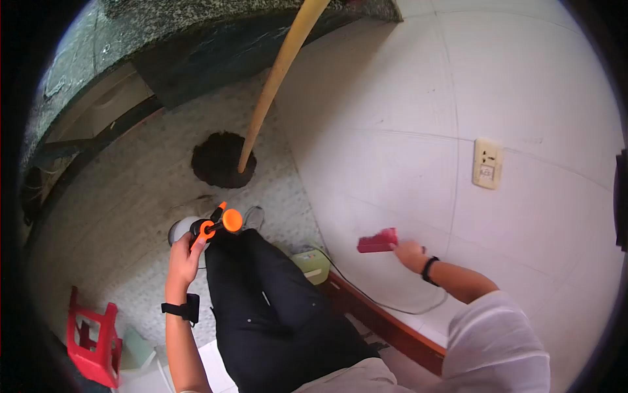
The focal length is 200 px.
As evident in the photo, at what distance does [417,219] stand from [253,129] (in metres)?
0.559

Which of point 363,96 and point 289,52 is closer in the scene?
point 289,52

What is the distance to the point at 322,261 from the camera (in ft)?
3.615

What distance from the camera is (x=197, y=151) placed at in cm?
74.6

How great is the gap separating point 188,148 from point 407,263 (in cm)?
98.4

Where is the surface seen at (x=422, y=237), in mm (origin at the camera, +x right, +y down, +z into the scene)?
(335, 124, 621)

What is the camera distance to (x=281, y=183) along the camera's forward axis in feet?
3.580

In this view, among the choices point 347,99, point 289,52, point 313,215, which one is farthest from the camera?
point 313,215

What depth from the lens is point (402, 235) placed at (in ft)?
2.283

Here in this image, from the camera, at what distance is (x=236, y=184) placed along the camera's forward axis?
0.876 m

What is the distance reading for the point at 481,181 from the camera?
35.9cm

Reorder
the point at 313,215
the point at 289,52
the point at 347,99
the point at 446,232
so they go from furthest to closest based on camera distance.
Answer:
the point at 313,215 → the point at 347,99 → the point at 446,232 → the point at 289,52

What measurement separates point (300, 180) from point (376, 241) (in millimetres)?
575

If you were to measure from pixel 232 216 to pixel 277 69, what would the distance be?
281mm

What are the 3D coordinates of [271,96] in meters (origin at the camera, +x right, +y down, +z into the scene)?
(-0.107, -0.213, 0.359)

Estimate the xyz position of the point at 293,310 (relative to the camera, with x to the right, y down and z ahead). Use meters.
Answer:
(-0.090, 0.318, 0.519)

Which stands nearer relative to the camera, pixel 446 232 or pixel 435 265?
pixel 435 265

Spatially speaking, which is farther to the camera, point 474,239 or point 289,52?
point 474,239

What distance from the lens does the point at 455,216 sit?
1.555 feet

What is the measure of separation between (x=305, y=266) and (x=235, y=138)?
2.502 ft

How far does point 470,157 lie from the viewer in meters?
0.365

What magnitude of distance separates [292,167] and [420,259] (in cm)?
82.0

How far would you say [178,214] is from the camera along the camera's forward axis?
0.756 m
